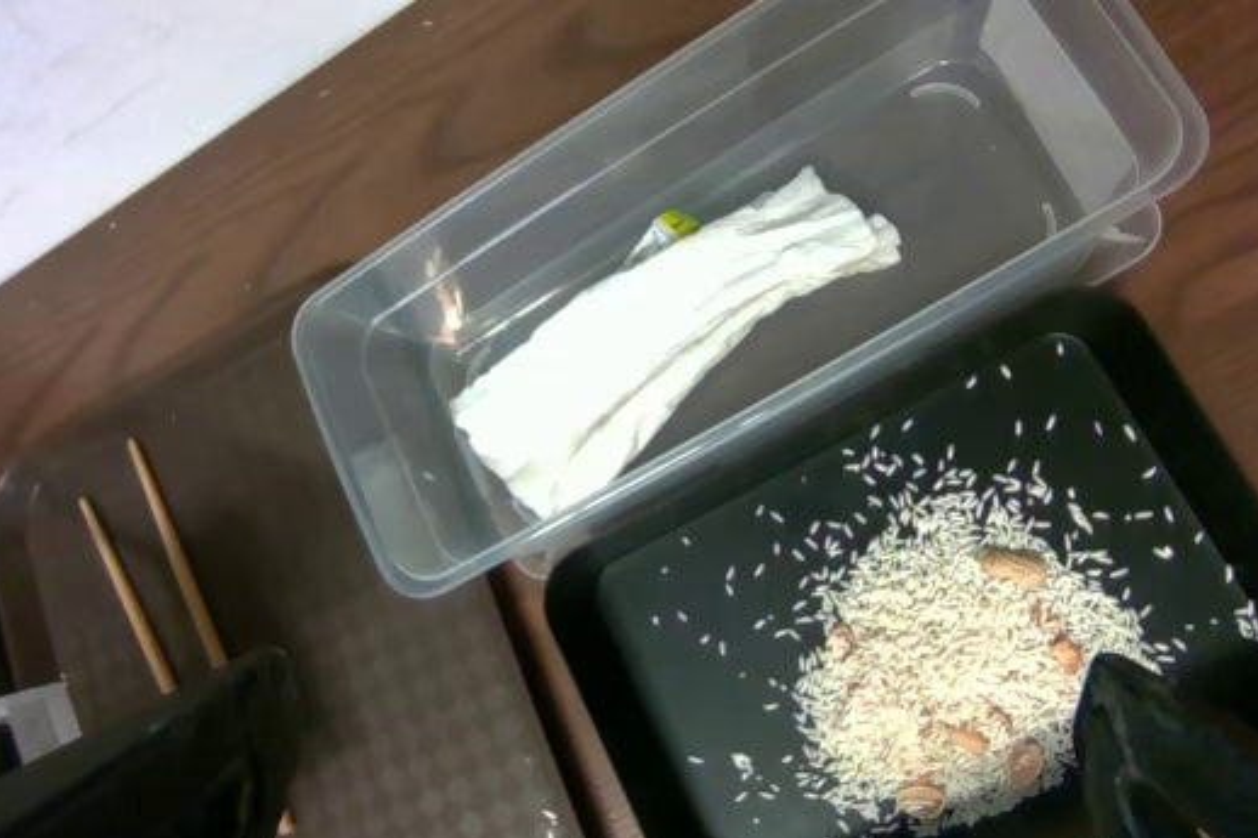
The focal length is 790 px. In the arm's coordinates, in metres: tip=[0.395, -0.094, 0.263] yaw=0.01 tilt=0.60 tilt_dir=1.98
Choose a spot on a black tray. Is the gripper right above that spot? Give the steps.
Black tray: pixel (676, 695)
Going straight down, the gripper lands at: (834, 584)
Error right in the image ≈ -0.074 m
Error up in the image ≈ -0.053 m
Image right, in the arm's axes = (cos(yaw), sin(yaw)) = (cos(0.01), sin(0.01)) = (1.000, 0.010)
Image up, in the arm's axes = (-sin(yaw), cos(yaw)) = (-0.010, 1.000)
Move = error right × image right + error up × image up = -0.074 × (1.000, 0.010) + (-0.053) × (-0.010, 1.000) = (-0.073, -0.054) m
Goal = tip + move = (0.395, -0.094) + (-0.073, -0.054) = (0.322, -0.148) m
Length of the move = √((-0.073)² + (-0.054)²) = 0.091 m
Lined up (within 0.02 m)? 0.091 ≥ 0.02, so no
